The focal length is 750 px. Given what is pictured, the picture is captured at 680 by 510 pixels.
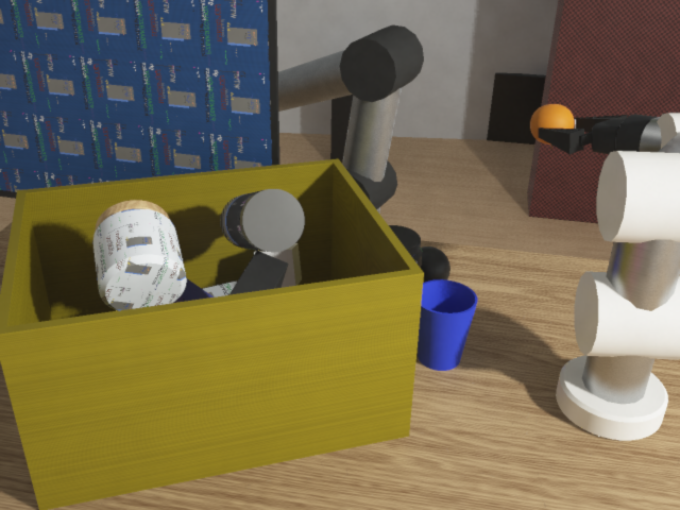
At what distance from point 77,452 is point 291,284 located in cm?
33.6

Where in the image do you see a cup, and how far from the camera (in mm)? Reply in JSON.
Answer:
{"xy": [442, 327], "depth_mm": 919}

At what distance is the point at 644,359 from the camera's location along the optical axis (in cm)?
83.3

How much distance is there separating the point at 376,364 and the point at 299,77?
21.37 inches

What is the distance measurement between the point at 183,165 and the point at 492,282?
1.624 feet

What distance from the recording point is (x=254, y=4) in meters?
0.908

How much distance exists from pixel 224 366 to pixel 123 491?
0.592 feet

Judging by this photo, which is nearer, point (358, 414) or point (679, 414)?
point (358, 414)

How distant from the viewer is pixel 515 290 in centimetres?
113.4

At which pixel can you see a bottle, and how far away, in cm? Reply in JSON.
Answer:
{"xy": [262, 220], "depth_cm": 76.3}

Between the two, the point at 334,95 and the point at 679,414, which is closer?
the point at 679,414

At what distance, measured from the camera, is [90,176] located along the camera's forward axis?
3.569ft

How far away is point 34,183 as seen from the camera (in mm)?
1117

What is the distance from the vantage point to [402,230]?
999 mm

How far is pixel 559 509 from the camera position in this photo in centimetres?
77.3

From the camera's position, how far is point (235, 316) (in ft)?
2.329

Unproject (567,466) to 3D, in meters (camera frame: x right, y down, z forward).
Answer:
(0.251, 0.233, 0.825)

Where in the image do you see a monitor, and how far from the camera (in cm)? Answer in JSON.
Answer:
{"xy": [135, 89], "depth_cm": 100.2}

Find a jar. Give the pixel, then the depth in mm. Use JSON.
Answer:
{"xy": [137, 256], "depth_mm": 734}

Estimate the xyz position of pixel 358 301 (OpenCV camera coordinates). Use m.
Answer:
(0.018, 0.046, 0.744)

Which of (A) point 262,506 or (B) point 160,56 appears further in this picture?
(B) point 160,56
